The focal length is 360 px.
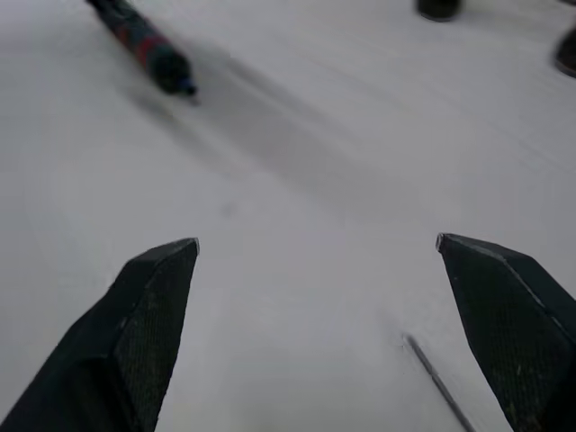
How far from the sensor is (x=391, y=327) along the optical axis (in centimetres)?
17.8

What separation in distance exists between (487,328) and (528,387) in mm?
15

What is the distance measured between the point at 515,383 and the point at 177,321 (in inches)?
2.86

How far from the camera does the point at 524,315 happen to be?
66mm

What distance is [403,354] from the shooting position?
0.170 meters

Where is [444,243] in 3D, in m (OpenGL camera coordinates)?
(0.046, -0.008, -0.101)

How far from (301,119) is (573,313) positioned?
257 mm

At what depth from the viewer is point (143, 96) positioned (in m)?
0.296

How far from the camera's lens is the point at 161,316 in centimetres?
7.4

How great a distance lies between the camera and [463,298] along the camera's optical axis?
3.48 inches

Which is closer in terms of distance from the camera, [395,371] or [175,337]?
[175,337]

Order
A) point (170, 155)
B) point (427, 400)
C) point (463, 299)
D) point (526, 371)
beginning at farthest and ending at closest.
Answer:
point (170, 155) > point (427, 400) > point (463, 299) > point (526, 371)

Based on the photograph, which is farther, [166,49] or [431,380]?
[166,49]

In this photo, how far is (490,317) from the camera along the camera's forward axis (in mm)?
77

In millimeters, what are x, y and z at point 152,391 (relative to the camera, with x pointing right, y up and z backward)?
(-25, -34, -68)

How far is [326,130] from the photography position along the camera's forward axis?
0.952ft

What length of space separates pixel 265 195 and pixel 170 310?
169 millimetres

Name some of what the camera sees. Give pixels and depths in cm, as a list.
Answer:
- screwdriver [148,49]: 28.2 cm
